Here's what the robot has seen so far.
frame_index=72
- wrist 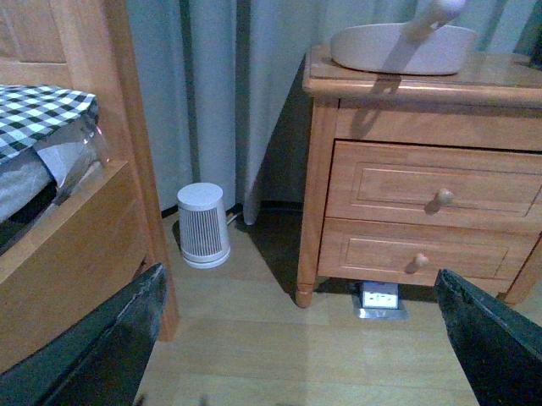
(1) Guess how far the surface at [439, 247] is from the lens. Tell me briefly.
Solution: Looks like 61.2 cm.
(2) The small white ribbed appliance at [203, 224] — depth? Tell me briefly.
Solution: I'd estimate 82.1 cm.
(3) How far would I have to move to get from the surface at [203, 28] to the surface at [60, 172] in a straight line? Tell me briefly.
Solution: About 50.8 cm apart.
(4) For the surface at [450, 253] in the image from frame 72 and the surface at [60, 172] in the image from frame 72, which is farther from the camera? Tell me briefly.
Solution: The farther one is the surface at [450, 253] in the image from frame 72.
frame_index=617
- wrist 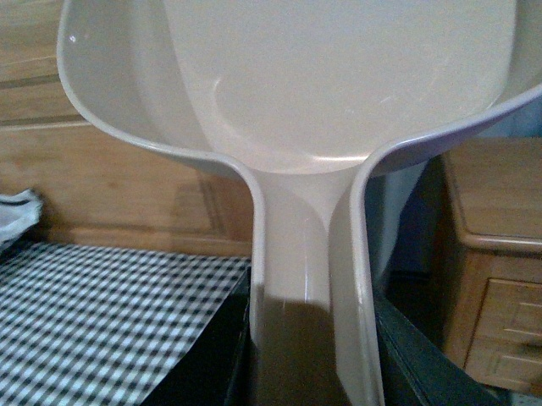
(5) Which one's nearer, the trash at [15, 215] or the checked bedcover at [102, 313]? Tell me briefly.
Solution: The checked bedcover is closer.
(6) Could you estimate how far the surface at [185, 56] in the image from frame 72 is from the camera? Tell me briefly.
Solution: Roughly 79.2 cm.
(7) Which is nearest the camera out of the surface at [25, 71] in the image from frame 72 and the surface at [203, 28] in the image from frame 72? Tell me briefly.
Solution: the surface at [25, 71] in the image from frame 72
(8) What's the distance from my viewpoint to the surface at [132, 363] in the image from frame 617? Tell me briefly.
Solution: I'd say 44.7 cm.
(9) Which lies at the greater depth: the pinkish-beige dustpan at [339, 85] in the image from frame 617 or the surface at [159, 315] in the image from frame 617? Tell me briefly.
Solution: The surface at [159, 315] in the image from frame 617 is the more distant one.
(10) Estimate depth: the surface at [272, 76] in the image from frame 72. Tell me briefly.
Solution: It's about 81.1 cm away.
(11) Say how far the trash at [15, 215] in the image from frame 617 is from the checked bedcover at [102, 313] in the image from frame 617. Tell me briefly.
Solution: Just about 32.8 cm.
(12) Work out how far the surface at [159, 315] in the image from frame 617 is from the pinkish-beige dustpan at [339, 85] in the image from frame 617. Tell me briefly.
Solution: It's about 45.9 cm.
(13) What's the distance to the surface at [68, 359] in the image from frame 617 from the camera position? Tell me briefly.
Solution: Its depth is about 46.5 cm.
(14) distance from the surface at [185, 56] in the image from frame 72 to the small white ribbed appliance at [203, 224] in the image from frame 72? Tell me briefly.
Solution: Looks like 40.1 cm.
